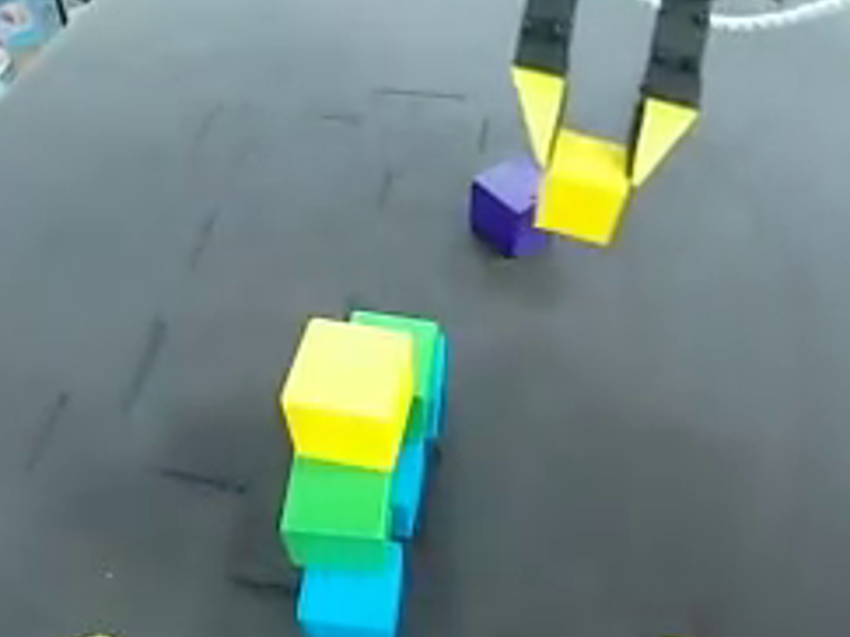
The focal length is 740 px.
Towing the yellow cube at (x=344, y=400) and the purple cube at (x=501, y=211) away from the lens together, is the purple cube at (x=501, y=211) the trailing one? no
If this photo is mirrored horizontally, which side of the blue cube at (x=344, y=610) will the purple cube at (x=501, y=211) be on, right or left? left
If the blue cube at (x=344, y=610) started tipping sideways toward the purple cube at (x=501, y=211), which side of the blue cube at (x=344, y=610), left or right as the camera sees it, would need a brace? right
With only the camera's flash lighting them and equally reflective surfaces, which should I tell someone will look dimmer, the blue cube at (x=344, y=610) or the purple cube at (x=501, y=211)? the purple cube
